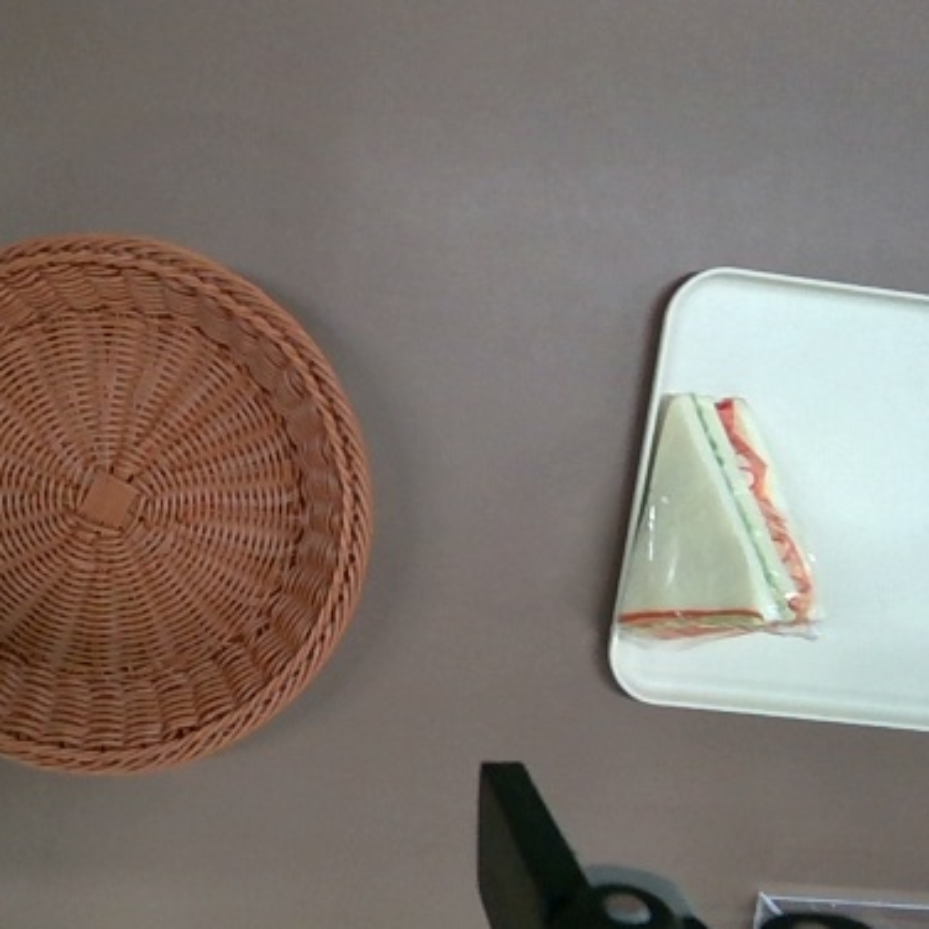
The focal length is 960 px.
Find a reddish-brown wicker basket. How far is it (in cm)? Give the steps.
Pixel: (100, 480)
Edges: (96, 238), (96, 772)
Apparent size = 772 - 238 = 534 px
True size ≈ 28.9 cm
Distance = focal length × true size / apparent size = 960 × 28.9 / 534 = 52.0 cm
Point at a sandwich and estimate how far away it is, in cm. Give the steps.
Pixel: (720, 567)
Edges: (716, 399), (716, 636)
Apparent size = 636 - 399 = 237 px
True size ≈ 14.1 cm
Distance = focal length × true size / apparent size = 960 × 14.1 / 237 = 57.1 cm
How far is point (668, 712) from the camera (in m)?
0.600
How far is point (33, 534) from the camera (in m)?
0.553
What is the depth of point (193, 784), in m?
0.593
